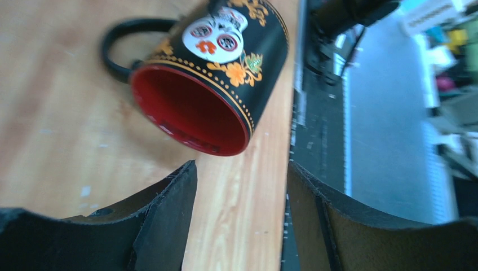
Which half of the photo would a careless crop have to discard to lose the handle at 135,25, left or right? left
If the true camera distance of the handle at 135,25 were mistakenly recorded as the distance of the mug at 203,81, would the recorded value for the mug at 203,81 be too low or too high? too high
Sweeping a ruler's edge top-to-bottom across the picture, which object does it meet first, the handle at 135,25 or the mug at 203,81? the handle
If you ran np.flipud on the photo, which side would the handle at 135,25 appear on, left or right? left
